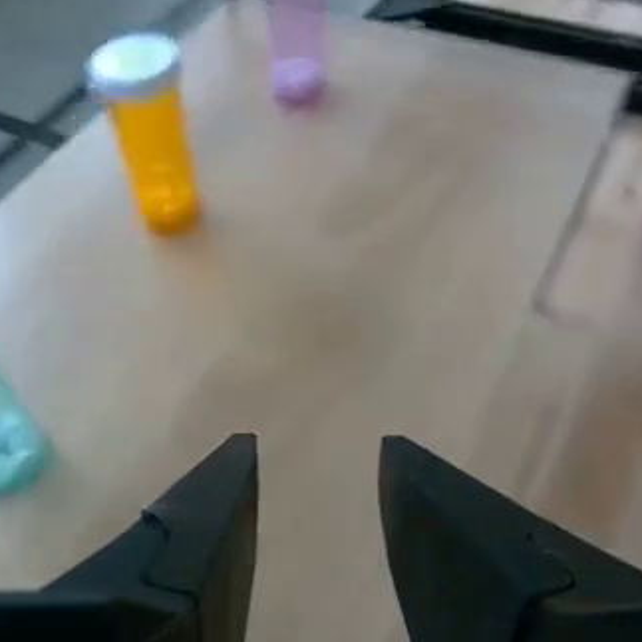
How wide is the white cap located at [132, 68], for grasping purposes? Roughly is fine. 3 cm
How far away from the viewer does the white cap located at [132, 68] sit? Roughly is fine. 19 cm
